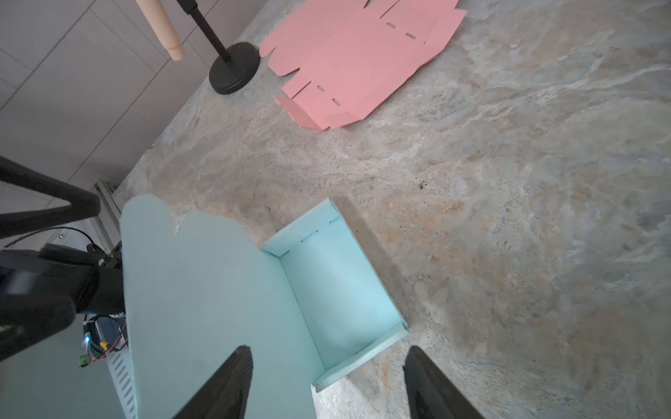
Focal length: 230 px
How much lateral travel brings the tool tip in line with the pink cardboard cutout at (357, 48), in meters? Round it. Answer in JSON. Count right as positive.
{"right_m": 0.06}
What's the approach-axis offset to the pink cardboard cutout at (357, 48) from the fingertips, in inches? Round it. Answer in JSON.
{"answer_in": 16}
